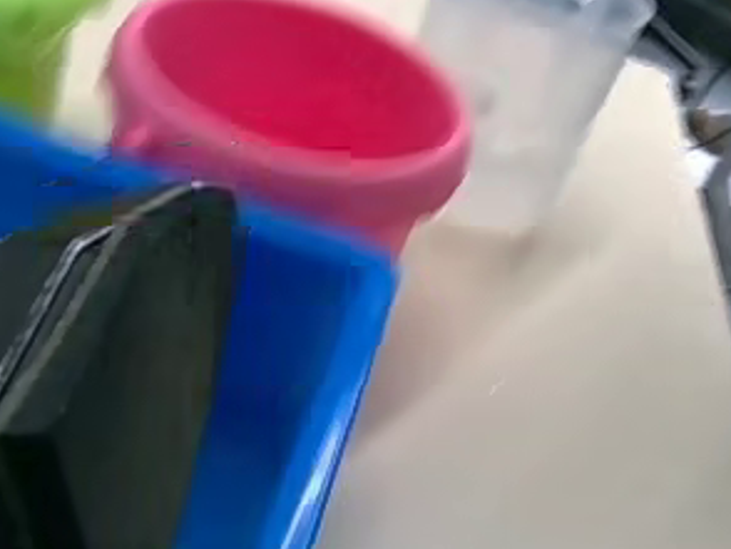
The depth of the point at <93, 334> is 6.8 centimetres.
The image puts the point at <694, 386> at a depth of 40.4 centimetres.
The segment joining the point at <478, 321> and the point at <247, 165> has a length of 15.8 centimetres.
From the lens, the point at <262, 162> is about 27.2 centimetres away.
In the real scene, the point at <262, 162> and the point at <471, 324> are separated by 15.3 centimetres, point to point.
